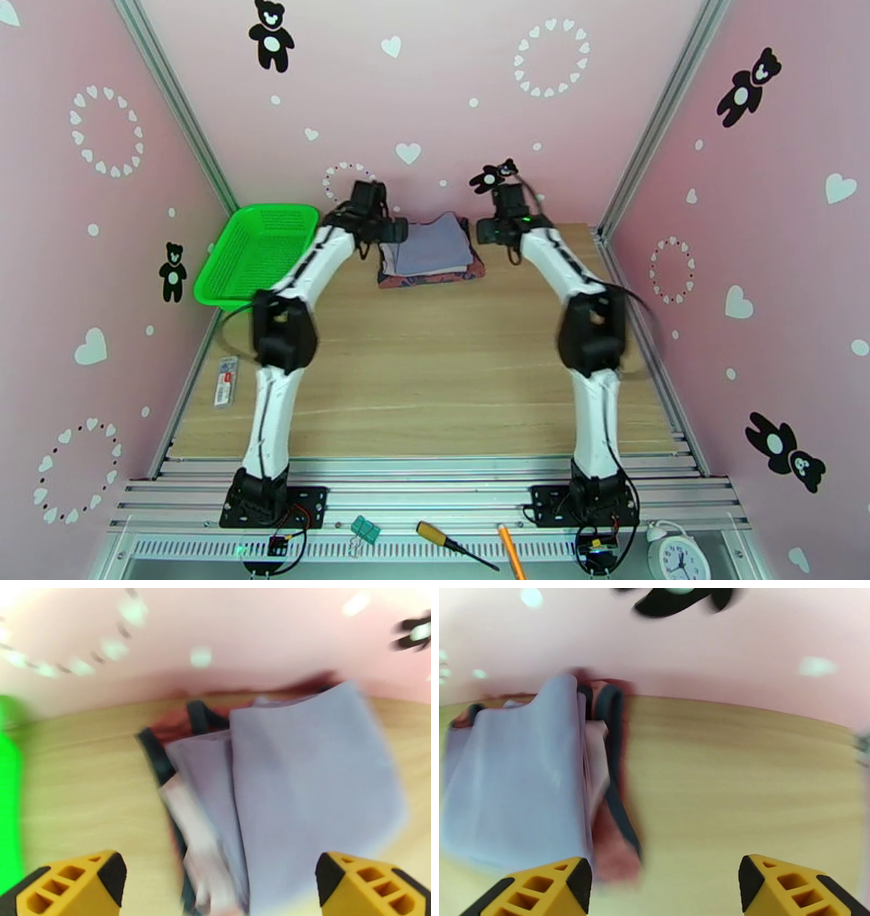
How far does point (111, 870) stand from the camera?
0.259 feet

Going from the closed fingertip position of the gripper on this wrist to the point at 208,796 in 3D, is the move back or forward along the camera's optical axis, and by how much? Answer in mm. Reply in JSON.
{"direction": "forward", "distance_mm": 103}

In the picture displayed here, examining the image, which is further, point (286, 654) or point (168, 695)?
point (168, 695)

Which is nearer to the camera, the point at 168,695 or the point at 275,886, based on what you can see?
the point at 275,886

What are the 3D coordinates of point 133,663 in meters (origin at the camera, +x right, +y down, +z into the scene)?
(-0.088, -0.096, 0.208)

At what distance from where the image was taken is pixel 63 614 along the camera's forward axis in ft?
0.403

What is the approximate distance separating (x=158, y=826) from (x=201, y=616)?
0.212 metres

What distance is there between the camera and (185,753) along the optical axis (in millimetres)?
213

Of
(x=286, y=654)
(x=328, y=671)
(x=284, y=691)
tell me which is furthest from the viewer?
(x=284, y=691)

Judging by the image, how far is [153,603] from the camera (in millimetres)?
145

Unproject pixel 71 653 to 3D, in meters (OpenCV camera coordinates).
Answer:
(-0.144, -0.102, 0.167)

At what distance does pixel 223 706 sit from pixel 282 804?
142mm

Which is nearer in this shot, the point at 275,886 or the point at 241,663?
the point at 275,886

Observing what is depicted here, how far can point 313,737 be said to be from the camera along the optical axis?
0.743 feet

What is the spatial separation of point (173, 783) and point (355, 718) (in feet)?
0.689

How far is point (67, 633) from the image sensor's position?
144 mm

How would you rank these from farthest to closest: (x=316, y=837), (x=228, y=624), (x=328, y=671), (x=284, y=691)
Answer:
(x=284, y=691)
(x=328, y=671)
(x=316, y=837)
(x=228, y=624)

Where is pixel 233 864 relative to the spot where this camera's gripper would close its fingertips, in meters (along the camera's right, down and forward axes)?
(0.011, 0.042, 0.083)

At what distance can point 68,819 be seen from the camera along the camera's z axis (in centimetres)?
21.7

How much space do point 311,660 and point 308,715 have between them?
2.83 inches

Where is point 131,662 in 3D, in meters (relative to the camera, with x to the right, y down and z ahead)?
(-0.089, -0.097, 0.205)

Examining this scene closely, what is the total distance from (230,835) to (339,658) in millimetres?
243

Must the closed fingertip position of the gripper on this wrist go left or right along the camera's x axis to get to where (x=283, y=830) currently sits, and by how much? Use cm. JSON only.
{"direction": "right", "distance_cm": 5.9}

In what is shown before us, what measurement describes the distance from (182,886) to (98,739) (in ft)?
0.655

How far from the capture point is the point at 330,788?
217mm

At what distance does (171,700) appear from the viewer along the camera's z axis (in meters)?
0.279

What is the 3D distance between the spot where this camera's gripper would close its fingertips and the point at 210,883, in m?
0.100
